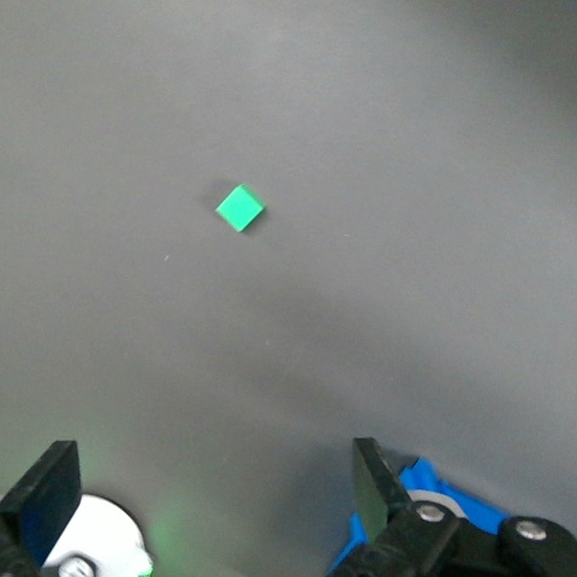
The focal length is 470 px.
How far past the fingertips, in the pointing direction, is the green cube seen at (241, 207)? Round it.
About 34 cm
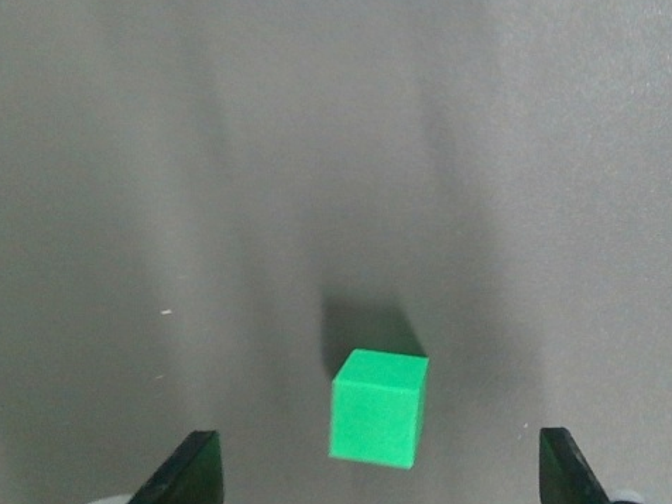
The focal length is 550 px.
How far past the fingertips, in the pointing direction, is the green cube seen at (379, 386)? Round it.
About 6 cm
